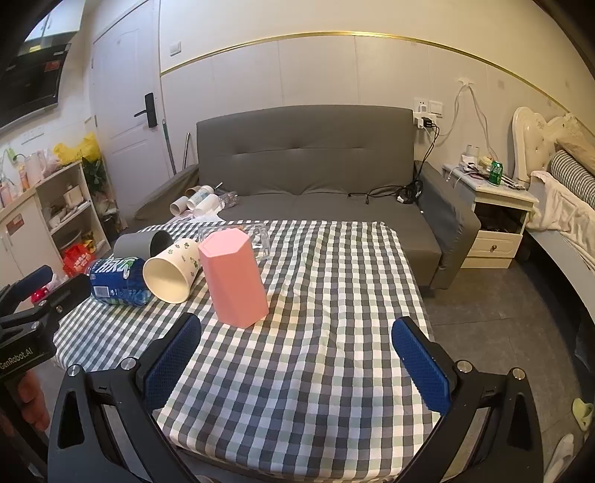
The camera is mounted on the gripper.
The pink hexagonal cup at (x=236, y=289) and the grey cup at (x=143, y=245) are 193mm apart.
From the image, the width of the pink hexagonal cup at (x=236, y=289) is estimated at 55mm.
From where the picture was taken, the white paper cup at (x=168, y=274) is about 284mm away.
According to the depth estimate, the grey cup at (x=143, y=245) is 293mm from the camera.
